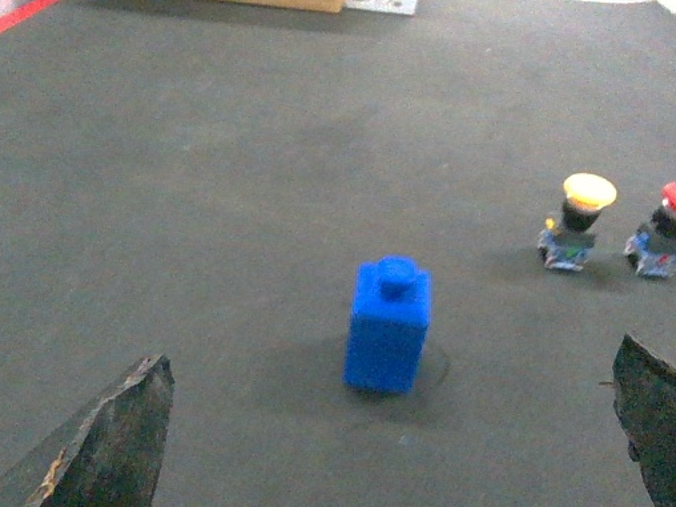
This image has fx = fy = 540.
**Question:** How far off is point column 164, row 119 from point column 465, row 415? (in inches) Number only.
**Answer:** 19.3

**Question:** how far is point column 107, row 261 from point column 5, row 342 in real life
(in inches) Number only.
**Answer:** 3.8

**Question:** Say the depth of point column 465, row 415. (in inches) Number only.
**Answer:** 13.8

